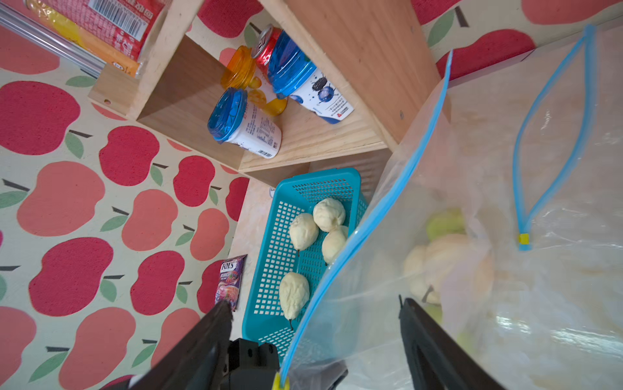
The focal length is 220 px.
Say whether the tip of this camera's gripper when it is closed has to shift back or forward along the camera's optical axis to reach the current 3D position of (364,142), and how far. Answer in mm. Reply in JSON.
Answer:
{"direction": "forward", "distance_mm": 185}

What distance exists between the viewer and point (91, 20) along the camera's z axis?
19.8 cm

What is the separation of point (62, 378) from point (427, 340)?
943 millimetres

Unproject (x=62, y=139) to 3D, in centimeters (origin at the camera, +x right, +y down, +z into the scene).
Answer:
(-68.6, -12.3, 59.6)

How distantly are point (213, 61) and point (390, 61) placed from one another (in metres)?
0.418

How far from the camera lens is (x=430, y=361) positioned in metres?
0.073

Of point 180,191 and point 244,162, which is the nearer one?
point 244,162

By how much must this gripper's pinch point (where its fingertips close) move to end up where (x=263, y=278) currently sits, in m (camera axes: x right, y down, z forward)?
(-0.119, 0.151, 0.430)

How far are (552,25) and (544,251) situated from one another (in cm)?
35.0

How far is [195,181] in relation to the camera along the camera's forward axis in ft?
2.742

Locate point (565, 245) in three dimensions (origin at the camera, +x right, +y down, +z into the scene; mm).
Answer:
(323, 68, 278)

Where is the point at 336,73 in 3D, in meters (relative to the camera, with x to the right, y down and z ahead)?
(0.020, -0.088, 0.178)

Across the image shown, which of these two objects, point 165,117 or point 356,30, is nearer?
point 356,30

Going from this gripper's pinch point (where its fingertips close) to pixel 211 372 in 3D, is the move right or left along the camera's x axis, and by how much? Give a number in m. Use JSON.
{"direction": "left", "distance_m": 0.039}

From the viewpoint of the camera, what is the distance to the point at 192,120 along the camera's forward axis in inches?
17.74

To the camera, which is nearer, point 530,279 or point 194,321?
point 530,279

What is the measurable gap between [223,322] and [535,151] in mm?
456

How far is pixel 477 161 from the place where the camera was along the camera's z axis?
37.7cm

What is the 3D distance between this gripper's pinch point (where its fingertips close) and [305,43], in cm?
16.2

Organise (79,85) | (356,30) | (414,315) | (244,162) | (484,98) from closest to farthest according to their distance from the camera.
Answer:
(414,315)
(356,30)
(484,98)
(244,162)
(79,85)

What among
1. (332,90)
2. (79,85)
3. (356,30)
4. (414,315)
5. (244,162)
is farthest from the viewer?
(79,85)

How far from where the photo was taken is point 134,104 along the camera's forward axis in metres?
0.323

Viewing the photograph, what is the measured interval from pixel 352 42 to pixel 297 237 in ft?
1.335

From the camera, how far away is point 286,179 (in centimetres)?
56.7

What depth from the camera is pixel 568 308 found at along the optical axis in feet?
0.852

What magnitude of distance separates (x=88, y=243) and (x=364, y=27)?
84.9 cm

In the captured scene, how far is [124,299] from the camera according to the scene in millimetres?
662
